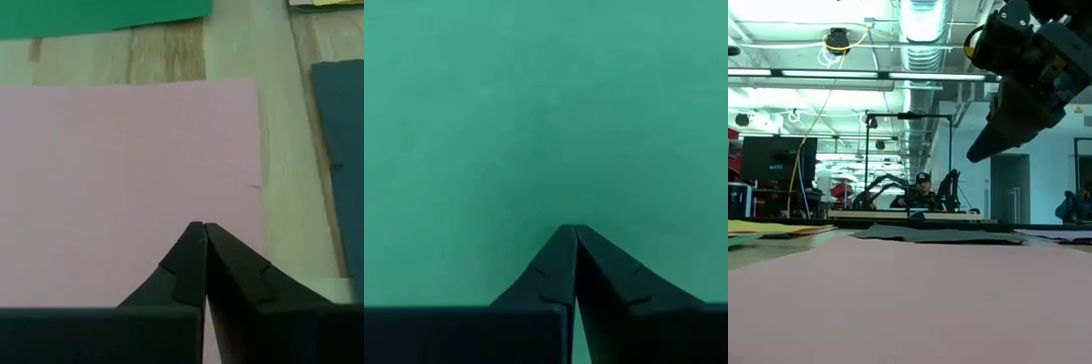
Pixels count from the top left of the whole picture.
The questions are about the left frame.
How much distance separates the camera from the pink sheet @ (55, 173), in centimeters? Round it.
22
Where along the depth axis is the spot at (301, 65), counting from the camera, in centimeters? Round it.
25
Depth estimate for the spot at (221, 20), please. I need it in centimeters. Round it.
27
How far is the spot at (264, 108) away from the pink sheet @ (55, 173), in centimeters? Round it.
15
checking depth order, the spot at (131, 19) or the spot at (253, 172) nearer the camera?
spot at (253, 172)
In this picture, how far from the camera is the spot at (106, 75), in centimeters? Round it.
26
